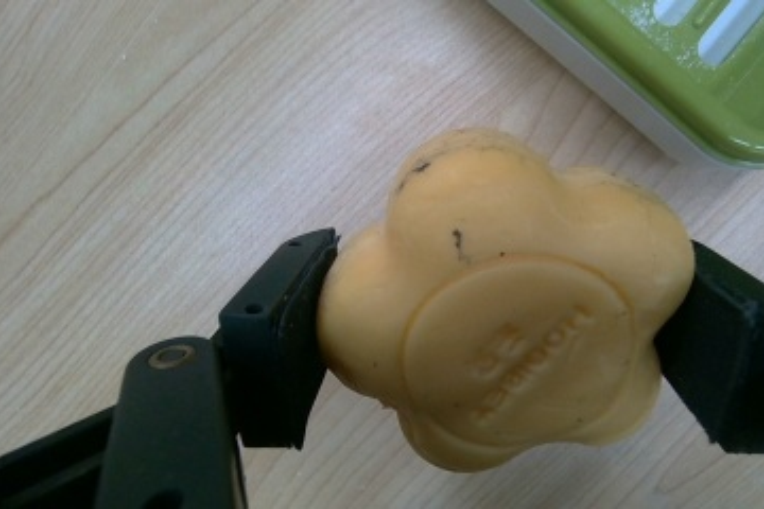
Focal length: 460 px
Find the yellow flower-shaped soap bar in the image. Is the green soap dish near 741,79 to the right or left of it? Right.
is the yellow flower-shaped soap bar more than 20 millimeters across Yes.
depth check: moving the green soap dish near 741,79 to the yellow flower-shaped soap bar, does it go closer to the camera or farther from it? Closer.
